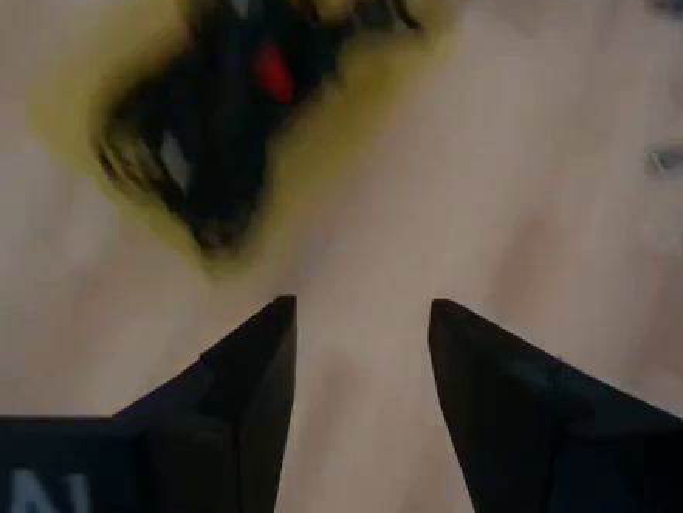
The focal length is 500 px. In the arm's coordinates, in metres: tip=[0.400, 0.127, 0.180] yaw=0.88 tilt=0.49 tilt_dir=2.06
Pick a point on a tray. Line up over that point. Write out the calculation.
Tray: pixel (72, 110)
Going straight down, the gripper lands at: (279, 304)
Offset right in the picture: about -0.116 m
Offset up in the picture: about 0.105 m
Picture right, in the arm's axes = (cos(yaw), sin(yaw)) = (cos(0.88), sin(0.88)) = (0.637, 0.771)
Picture up, in the arm's axes = (-sin(yaw), cos(yaw)) = (-0.771, 0.637)
Move = offset right * picture right + offset up * picture up = -0.116 * (0.637, 0.771) + 0.105 * (-0.771, 0.637) = (-0.155, -0.023) m
Target = tip + move = (0.400, 0.127) + (-0.155, -0.023) = (0.245, 0.104) m
Length of the move = sqrt((-0.155)^2 + (-0.023)^2) = 0.157 m
Lined up before moving (within 0.02 m)? 0.157 >= 0.02, so no
